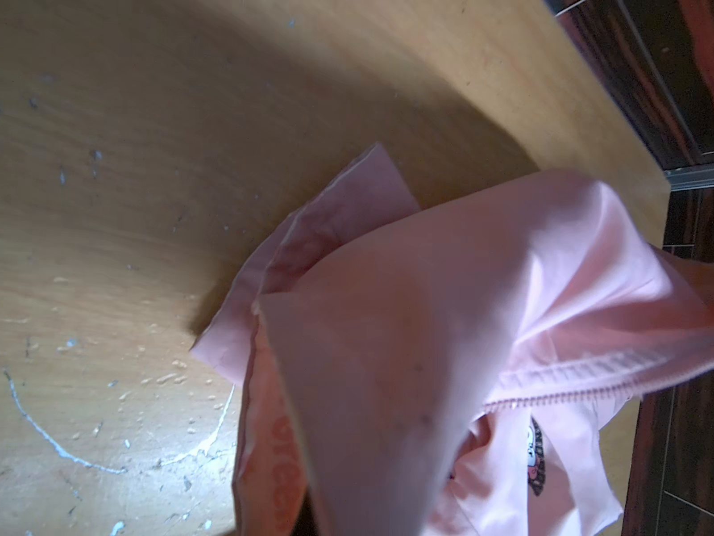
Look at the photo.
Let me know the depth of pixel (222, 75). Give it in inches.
6.7 in.
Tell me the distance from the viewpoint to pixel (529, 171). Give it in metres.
0.350 m.
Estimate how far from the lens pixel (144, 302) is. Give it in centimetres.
15.2 cm.
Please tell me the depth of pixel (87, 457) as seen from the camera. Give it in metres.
0.141 m.
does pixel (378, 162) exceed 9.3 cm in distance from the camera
Yes.
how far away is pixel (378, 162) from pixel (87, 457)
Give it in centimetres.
23.6 cm.
